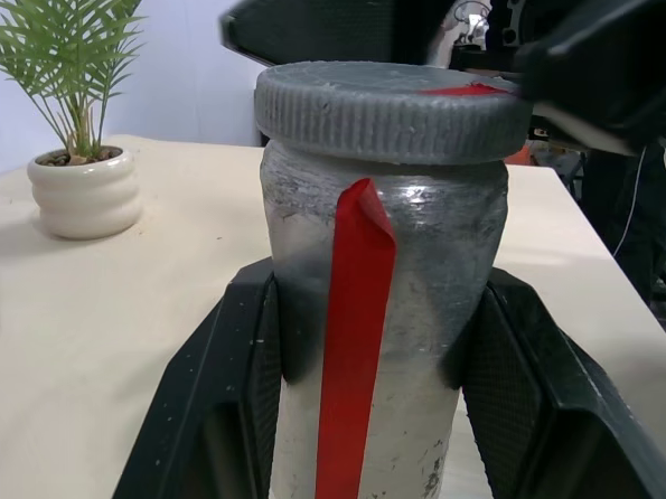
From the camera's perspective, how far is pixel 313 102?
2.41 inches

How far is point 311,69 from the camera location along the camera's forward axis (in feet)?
0.25

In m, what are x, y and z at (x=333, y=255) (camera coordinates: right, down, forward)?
(0.000, 0.001, 0.066)

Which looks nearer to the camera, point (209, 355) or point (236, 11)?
point (209, 355)

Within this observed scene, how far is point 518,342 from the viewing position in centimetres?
6.5

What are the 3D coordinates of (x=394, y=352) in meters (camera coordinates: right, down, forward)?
(0.010, 0.017, 0.073)

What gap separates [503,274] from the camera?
0.08 m

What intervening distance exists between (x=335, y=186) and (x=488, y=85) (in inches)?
1.18

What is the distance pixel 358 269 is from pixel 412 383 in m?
0.03

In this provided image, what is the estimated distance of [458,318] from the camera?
7.5cm

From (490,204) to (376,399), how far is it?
3.9 centimetres

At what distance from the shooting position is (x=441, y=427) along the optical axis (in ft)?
0.29

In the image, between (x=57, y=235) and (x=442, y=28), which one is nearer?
(x=442, y=28)

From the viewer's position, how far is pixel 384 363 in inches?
2.91

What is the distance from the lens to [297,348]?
81 mm

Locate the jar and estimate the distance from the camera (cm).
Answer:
(444, 253), 6.7 cm

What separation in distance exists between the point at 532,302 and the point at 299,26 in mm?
77

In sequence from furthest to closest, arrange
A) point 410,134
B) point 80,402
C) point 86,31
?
1. point 86,31
2. point 80,402
3. point 410,134
